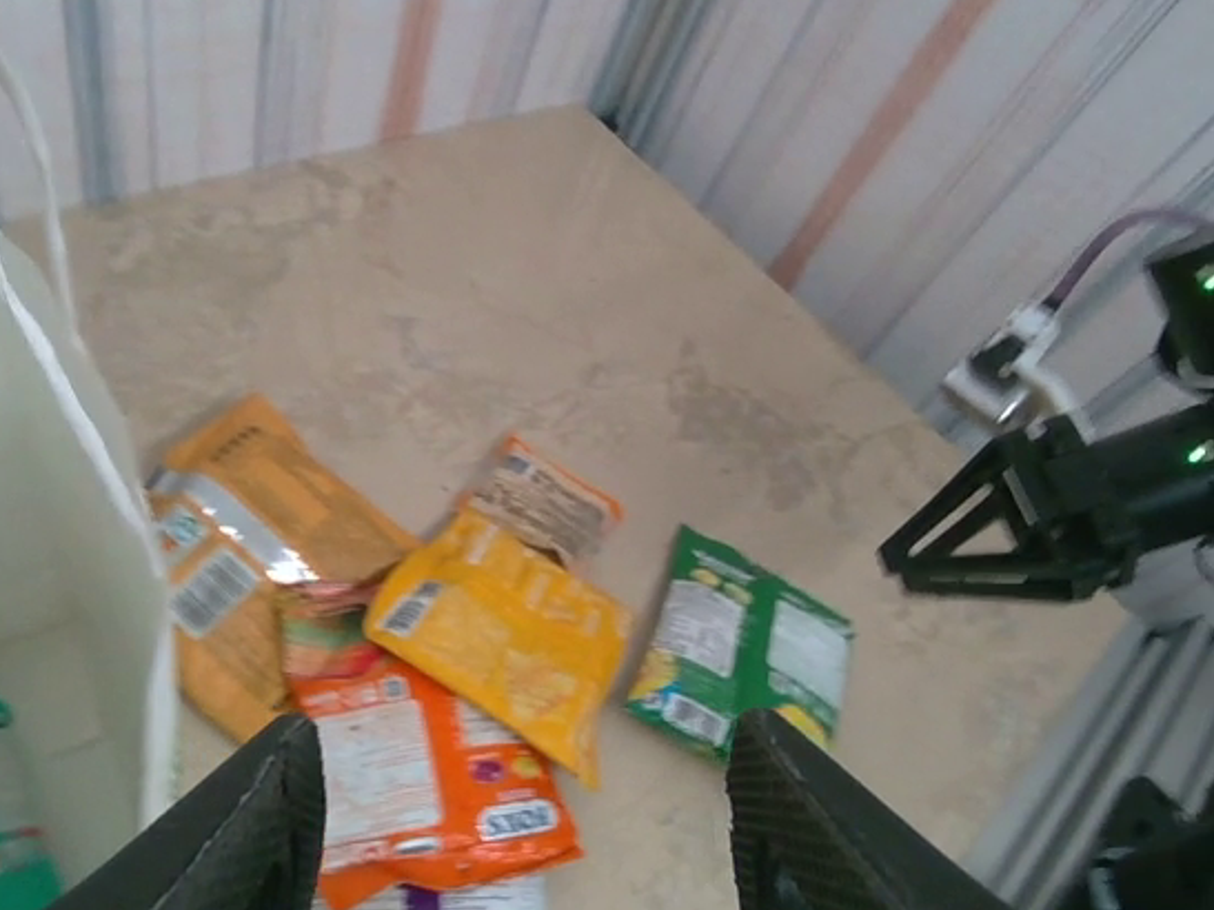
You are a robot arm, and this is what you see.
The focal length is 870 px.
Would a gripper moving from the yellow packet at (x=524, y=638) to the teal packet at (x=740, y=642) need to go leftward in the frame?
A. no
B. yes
A
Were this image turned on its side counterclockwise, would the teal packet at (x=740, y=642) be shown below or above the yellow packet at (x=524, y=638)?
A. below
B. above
B
